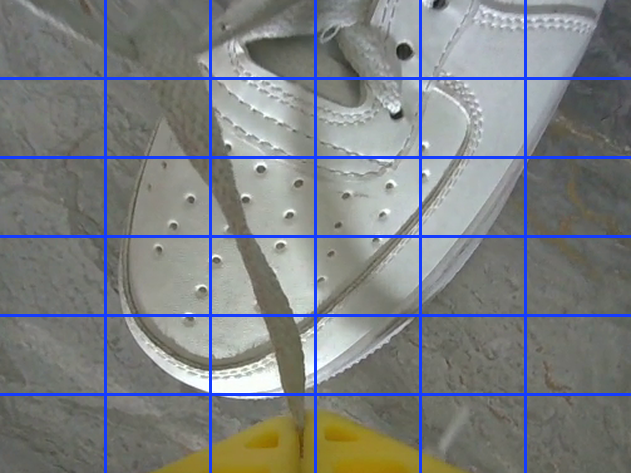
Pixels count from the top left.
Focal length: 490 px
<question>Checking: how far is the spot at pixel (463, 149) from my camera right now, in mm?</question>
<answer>Roughly 121 mm from the viewpoint.</answer>
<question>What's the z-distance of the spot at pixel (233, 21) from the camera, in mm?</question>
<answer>107 mm or so.</answer>
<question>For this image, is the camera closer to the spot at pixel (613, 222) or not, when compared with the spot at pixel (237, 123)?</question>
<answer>no</answer>
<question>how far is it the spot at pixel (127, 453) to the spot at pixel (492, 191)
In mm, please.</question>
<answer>Around 147 mm, point to point.</answer>
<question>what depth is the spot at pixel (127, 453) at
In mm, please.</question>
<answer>165 mm.</answer>
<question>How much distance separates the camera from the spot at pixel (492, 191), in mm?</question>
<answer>Roughly 132 mm from the viewpoint.</answer>
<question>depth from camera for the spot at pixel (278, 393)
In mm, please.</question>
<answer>I'd say 131 mm.</answer>
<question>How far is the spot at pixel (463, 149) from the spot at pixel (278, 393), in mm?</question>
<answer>~79 mm</answer>
